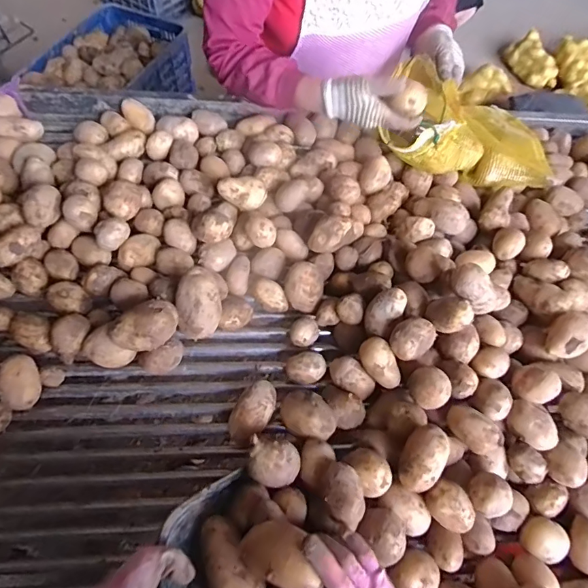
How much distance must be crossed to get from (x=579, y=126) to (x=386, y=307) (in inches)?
31.41

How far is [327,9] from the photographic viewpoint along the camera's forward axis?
0.713 metres

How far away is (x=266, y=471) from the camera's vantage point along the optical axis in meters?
0.534

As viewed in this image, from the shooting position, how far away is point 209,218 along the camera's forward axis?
27.22 inches

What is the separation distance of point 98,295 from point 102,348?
0.104 m

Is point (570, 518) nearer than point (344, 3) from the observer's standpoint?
Yes

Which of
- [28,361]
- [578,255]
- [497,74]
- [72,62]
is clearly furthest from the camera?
[497,74]

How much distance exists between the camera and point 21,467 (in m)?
0.592

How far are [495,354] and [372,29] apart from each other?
23.36 inches

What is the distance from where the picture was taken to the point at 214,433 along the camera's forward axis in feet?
2.079

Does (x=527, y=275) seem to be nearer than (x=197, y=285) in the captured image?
No

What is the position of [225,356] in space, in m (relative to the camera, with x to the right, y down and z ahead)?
(-0.109, 0.101, 0.696)

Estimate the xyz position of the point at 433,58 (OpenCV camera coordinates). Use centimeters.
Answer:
(24.5, -41.4, 76.4)

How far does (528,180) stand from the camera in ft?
2.919

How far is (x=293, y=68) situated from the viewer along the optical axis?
2.325ft

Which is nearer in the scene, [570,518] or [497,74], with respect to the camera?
[570,518]

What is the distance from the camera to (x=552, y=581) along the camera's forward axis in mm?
537

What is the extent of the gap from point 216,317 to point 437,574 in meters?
0.445

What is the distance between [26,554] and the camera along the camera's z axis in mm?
557

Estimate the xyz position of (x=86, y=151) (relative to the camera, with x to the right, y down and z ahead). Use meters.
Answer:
(-0.380, -0.261, 0.797)

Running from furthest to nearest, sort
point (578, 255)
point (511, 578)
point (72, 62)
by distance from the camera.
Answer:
point (72, 62), point (578, 255), point (511, 578)

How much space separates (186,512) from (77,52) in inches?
62.93

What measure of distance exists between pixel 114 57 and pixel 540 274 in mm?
1503
